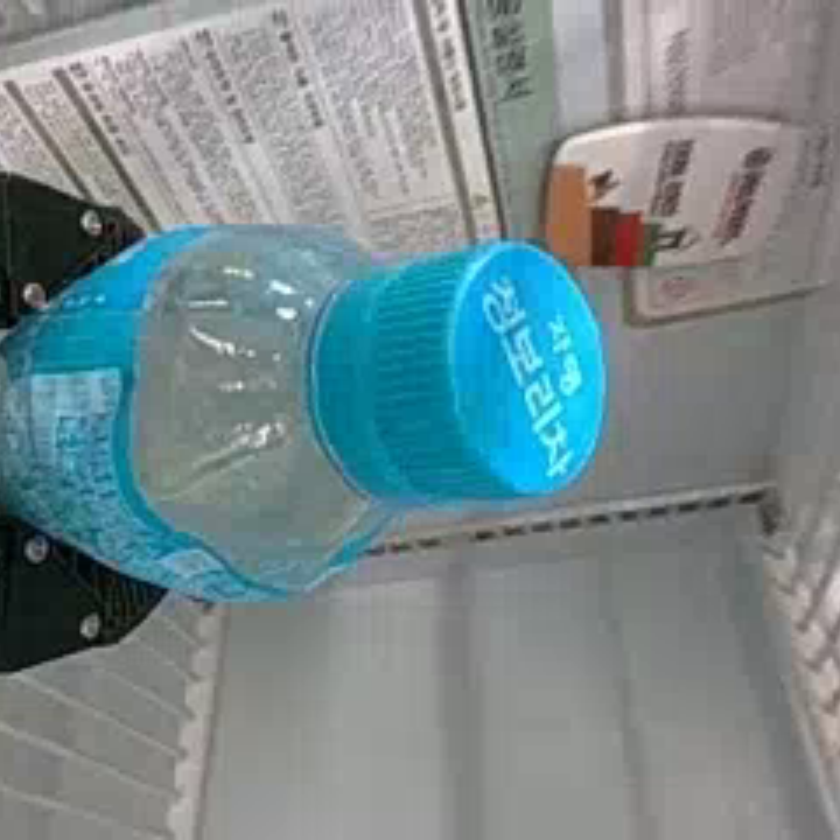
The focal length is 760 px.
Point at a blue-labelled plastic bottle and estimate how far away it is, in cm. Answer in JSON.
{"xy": [260, 390], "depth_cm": 10.3}
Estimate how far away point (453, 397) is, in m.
0.085
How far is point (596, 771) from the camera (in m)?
0.335
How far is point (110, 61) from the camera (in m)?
0.187
